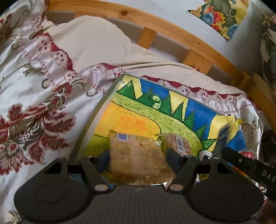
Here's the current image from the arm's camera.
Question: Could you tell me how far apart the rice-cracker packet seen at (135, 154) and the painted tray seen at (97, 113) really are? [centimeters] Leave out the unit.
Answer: 10.6

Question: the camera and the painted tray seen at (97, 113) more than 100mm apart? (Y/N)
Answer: Y

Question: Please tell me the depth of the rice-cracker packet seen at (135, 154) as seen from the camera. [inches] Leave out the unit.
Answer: 5.5

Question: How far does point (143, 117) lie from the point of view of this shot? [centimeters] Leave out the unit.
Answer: 25.6

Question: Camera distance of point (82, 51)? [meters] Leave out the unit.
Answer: 0.284

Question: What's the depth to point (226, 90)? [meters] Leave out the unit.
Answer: 0.397

